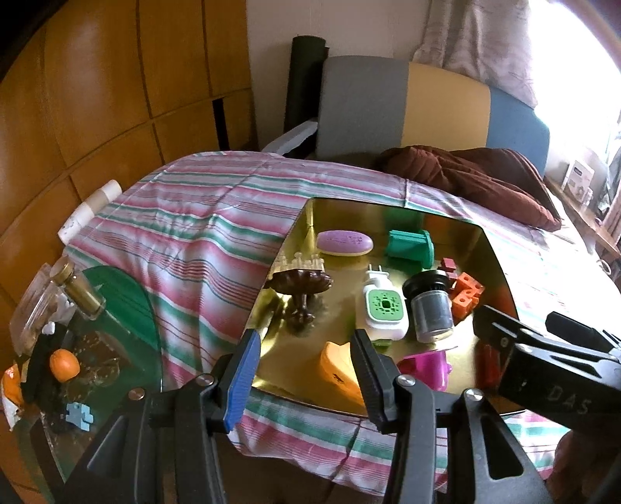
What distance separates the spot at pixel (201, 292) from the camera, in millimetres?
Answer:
265 mm
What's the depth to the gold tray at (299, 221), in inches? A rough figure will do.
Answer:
12 in
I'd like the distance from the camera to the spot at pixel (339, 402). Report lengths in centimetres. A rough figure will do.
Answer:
20 cm
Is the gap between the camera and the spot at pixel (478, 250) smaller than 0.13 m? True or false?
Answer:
false
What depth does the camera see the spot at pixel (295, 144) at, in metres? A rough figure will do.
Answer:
0.77 m
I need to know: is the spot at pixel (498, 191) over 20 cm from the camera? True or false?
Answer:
true
